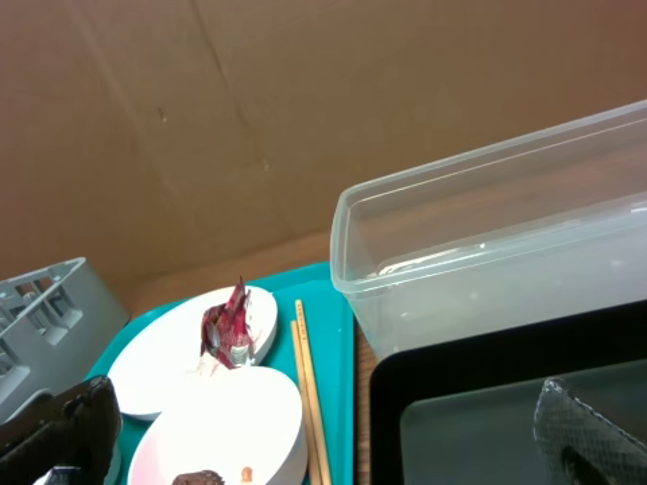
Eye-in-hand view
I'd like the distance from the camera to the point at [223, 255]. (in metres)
Maybe 0.677m.
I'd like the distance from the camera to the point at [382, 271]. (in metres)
Maybe 0.479m.
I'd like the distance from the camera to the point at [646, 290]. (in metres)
Maybe 0.296m.
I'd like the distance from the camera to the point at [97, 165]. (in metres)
Maybe 0.624m.
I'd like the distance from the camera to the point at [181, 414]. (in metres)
Maybe 0.315m.
